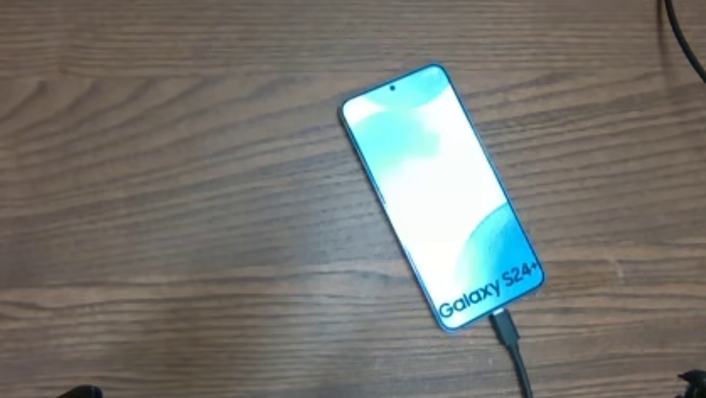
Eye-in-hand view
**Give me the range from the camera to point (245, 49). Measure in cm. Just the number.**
35.3

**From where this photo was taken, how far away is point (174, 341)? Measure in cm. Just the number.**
31.8

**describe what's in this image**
A phone with a bright screen reading Galaxy S24+ lies at an angle on a brown wood-grain surface with a dark cable plugged into its bottom end.

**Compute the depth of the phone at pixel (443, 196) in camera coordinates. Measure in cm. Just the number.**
34.0

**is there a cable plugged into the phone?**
Yes, at its bottom edge

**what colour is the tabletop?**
Brown

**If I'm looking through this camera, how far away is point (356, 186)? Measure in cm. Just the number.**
34.5

